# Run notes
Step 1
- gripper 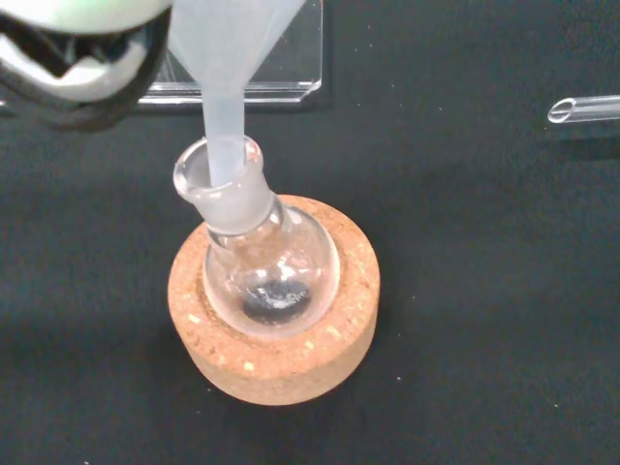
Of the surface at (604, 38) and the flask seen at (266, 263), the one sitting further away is the surface at (604, 38).
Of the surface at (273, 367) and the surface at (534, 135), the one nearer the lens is the surface at (273, 367).
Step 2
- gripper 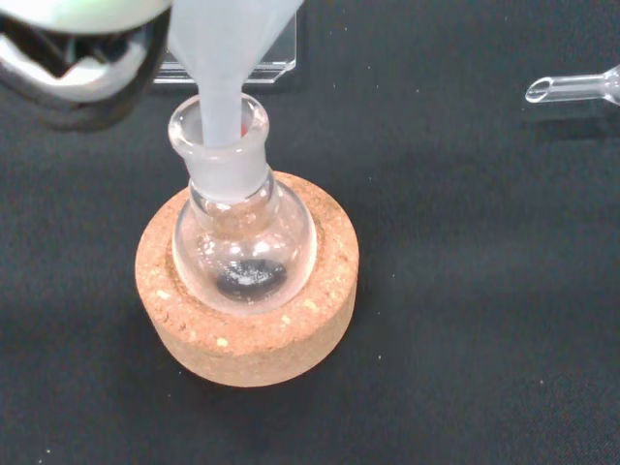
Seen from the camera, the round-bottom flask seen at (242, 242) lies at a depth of 7.8in.
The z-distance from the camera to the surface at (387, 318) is 9.1in.
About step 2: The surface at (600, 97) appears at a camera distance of 11.5in.
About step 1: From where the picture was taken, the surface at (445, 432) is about 8.6in away.
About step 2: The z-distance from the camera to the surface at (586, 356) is 8.7in.
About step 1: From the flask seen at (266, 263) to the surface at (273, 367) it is 1.4in.
